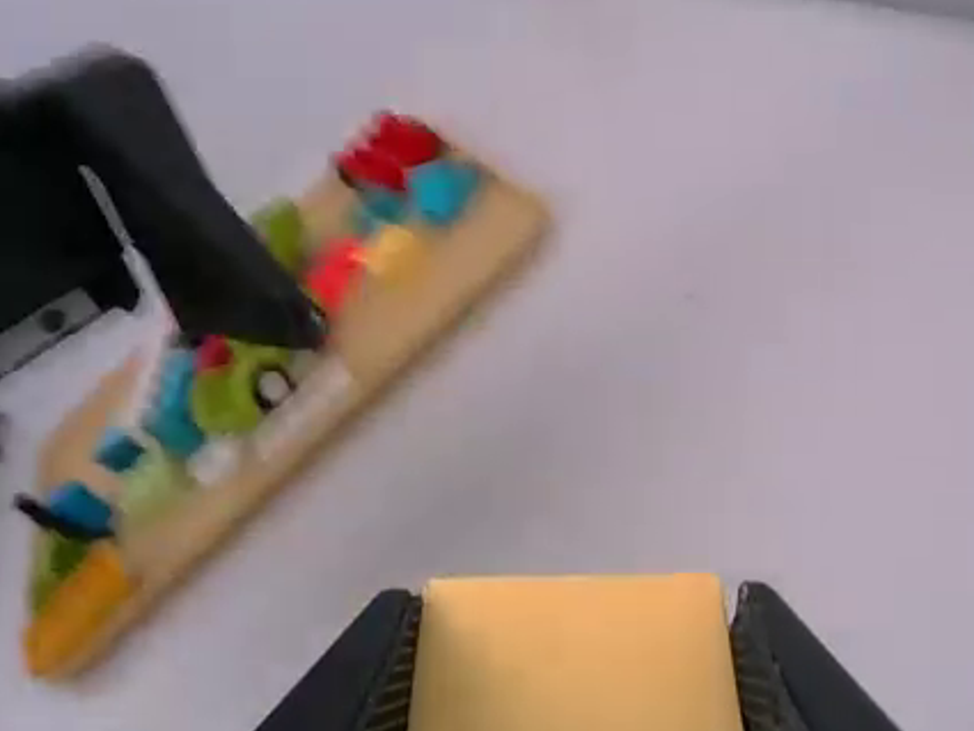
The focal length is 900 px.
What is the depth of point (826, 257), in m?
0.377
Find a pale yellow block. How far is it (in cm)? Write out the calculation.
Pixel: (576, 720)
Endpoints: (411, 711), (736, 711)
Span in the image = 736 - 411 = 325 px
True span: about 3.0 cm
Distance = focal length * true span / span in the image = 900 * 3.0 / 325 = 8.3 cm
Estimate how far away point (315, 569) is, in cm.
42.3
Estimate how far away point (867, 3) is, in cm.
51.2
